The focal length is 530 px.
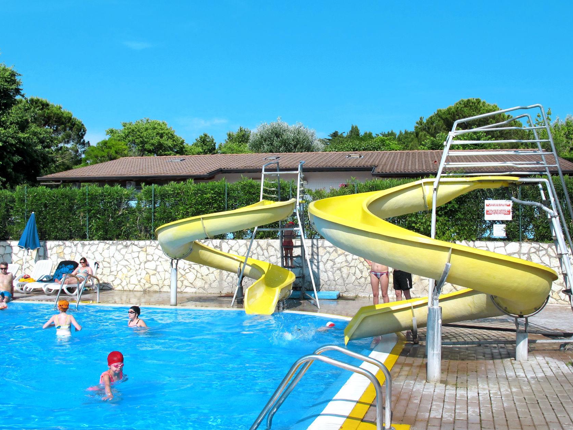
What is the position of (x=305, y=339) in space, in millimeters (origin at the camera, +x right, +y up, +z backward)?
(377, -2508, -10597)

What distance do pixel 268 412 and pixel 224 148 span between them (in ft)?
192

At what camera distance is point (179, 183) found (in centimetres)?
1762

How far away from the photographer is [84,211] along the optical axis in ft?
60.4

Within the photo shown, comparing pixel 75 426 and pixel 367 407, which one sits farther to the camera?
pixel 75 426

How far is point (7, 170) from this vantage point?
1152 inches

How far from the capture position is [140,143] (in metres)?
63.7

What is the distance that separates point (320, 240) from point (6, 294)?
29.1 feet

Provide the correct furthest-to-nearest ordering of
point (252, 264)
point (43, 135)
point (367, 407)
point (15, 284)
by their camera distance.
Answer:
point (43, 135)
point (15, 284)
point (252, 264)
point (367, 407)

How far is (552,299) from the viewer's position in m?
13.5

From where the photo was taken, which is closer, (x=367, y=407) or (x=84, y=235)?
(x=367, y=407)

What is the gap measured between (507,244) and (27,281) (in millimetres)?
14313

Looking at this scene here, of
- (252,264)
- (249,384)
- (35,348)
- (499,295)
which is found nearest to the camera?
(499,295)

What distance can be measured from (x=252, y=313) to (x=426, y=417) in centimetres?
760

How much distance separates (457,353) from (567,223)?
7.88m

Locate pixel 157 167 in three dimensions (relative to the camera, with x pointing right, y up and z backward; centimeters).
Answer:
(-779, 283, -3200)

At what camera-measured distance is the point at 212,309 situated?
43.6 feet

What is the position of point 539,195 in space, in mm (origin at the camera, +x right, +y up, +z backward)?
(7165, 563, -14613)

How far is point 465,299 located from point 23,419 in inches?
262

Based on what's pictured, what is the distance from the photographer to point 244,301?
12.7 meters

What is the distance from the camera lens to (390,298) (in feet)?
47.1

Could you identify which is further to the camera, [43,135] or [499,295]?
[43,135]

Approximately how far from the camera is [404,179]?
16.8 meters
